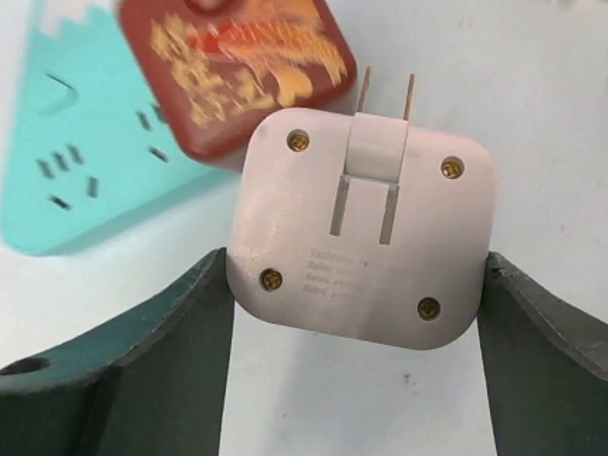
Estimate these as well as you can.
**Which is closer: the teal socket at [37, 114], the white plug at [360, 230]?**
white plug

**Estimate the distance from the camera to pixel [581, 90]. (Unit: cm)**
22.9

**Compute the depth of pixel [176, 429] in camera coordinates. (Unit: cm)**
10.3

**Is pixel [543, 4] out past 10 cm from the camera?**
Yes

**Pixel [321, 365] or pixel [162, 445], farther from camera?**
pixel [321, 365]

**Is it more than 56 cm from the camera to pixel [264, 411]?**
No

**depth of pixel [68, 3]
(Unit: cm)**
22.3

**Judging from the image, how far is the white plug at [360, 230] from the teal socket at [37, 114] in cm?**
15.2

